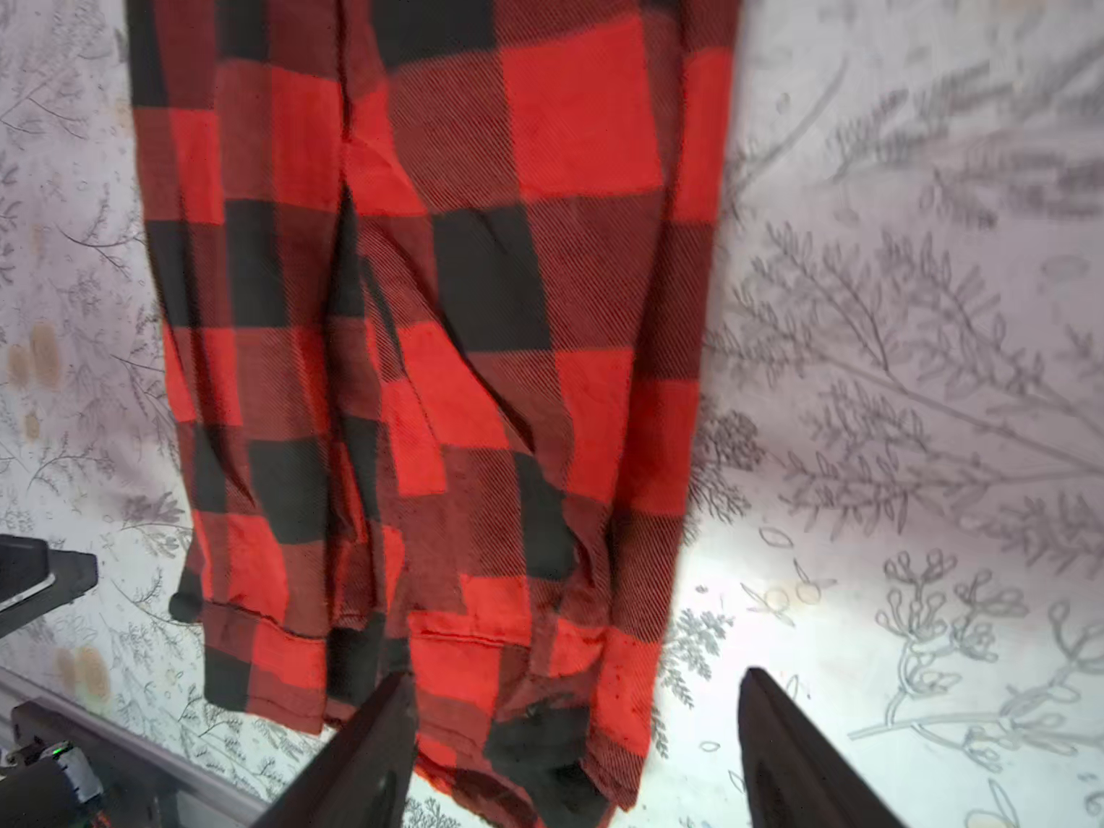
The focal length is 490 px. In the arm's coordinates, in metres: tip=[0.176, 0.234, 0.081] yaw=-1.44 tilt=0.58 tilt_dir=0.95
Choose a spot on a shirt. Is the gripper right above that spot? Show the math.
Shirt: at (452, 338)
Spot straight below the gripper: (659, 581)
Offset right in the image ≈ -0.063 m
Offset up in the image ≈ 0.070 m
Image right, in the arm's axes = (cos(yaw), sin(yaw)) = (cos(-1.44), sin(-1.44)) = (0.130, -0.991)
Image up, in the arm's axes = (-sin(yaw), cos(yaw)) = (0.991, 0.130)
Move = offset right × image right + offset up × image up = -0.063 × (0.130, -0.991) + 0.070 × (0.991, 0.130) = (0.061, 0.072) m
Target = tip + move = (0.176, 0.234) + (0.061, 0.072) = (0.237, 0.306) m
Distance to move = √(0.061² + 0.072²) = 0.094 m
Lined up (within 0.02 m)? 0.094 ≥ 0.02, so no
